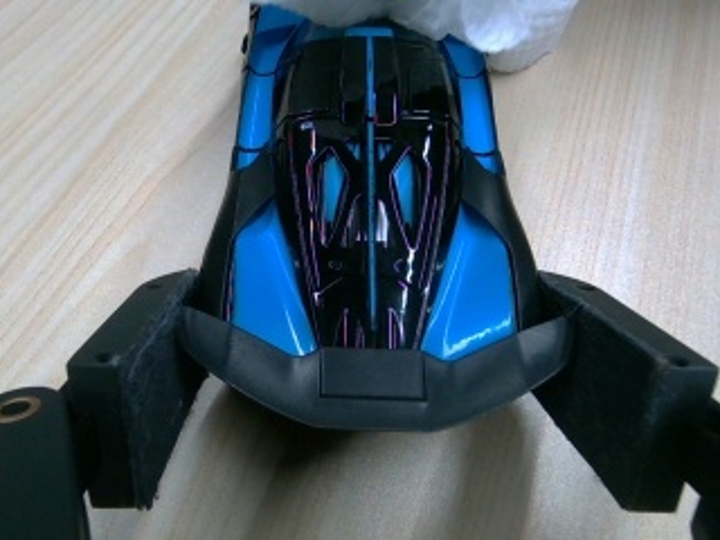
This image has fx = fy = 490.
In the comparison between pixel (662, 415) and pixel (383, 507), the closer to the camera is pixel (662, 415).
From where the picture was taken, pixel (293, 385) is about 2.7 inches away.
Of pixel (565, 199) and pixel (352, 214), the one farther from the camera is pixel (565, 199).
Looking through the camera, pixel (689, 192) is about 5.6 inches away.
Along the camera's viewing axis, pixel (160, 370) is 2.8 inches out.
As the crow flies, pixel (689, 192) to pixel (352, 214) is 4.4 inches.
